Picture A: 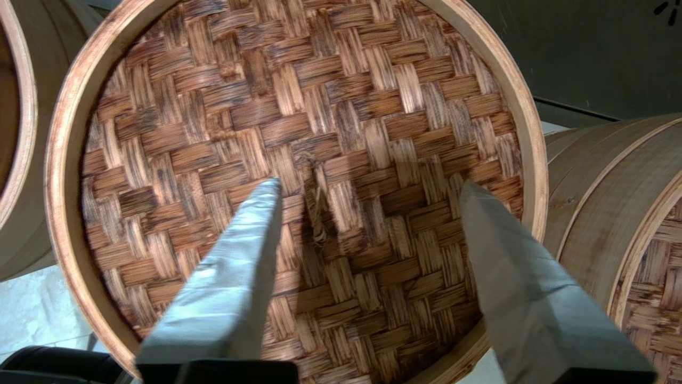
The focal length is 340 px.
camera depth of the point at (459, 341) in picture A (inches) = 8
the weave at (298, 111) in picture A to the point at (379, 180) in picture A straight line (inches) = 2
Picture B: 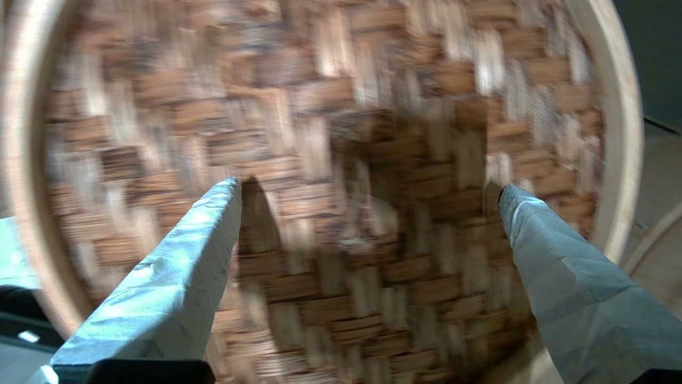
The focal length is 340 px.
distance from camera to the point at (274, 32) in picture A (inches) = 7
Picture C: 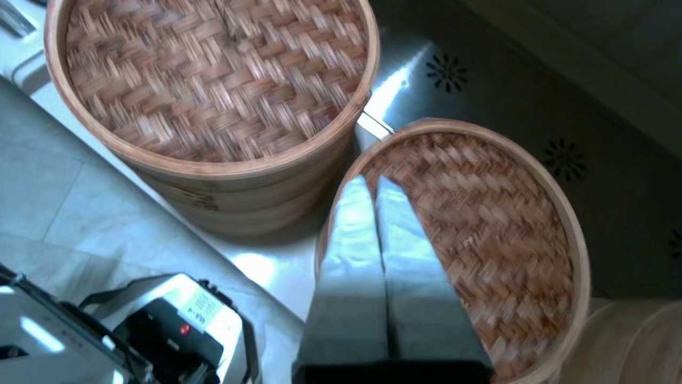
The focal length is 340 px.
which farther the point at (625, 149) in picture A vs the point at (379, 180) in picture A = point at (625, 149) in picture A
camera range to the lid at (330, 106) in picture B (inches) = 5
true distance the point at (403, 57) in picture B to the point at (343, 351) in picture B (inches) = 5
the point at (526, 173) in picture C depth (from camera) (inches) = 13
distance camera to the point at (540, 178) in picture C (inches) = 13
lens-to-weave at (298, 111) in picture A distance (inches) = 7
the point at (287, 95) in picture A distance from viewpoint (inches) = 7
